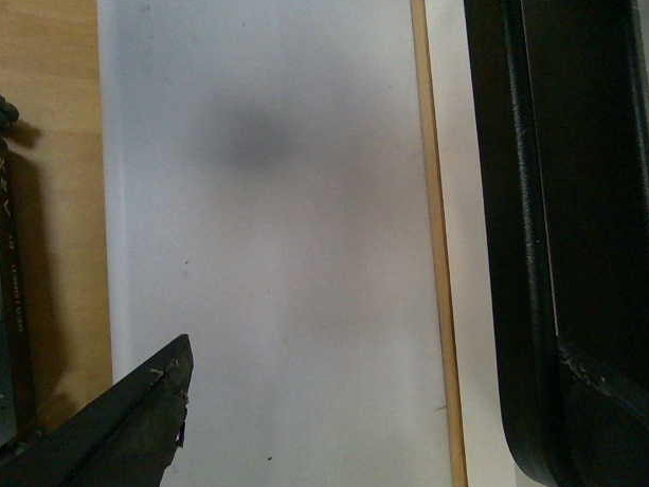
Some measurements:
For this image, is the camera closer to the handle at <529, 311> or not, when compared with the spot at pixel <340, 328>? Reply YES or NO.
YES

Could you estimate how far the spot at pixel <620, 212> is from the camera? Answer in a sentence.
From the look of it, the spot at pixel <620, 212> is 8.8 cm from the camera.

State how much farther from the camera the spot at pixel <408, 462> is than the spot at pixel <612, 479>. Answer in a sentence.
The front-to-back separation from the spot at pixel <612, 479> back to the spot at pixel <408, 462> is 18.1 cm.

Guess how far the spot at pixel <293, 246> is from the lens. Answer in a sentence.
The z-distance from the camera to the spot at pixel <293, 246> is 24.7 cm.

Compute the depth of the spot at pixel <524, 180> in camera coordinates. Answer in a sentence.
The spot at pixel <524, 180> appears at a camera distance of 8.9 cm.

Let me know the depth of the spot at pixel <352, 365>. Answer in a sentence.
In this image, the depth of the spot at pixel <352, 365> is roughly 25.1 cm.

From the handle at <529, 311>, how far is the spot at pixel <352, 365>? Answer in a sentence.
The distance from the handle at <529, 311> to the spot at pixel <352, 365> is 17.5 cm.

